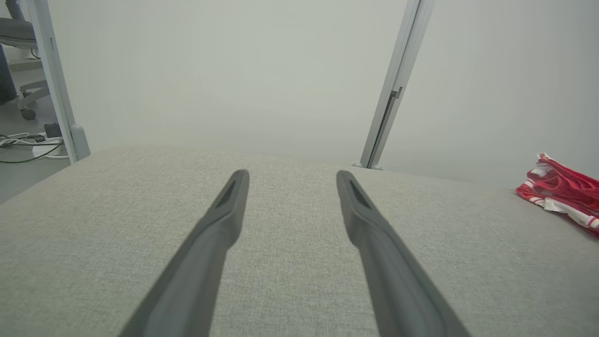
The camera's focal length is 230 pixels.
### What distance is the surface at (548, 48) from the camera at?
61 cm

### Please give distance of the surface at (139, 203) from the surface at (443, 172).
88 cm

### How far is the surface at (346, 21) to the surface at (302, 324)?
68 cm

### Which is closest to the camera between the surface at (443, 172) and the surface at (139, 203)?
the surface at (139, 203)

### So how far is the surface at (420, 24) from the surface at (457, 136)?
37 cm

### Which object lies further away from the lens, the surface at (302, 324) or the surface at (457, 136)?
the surface at (457, 136)

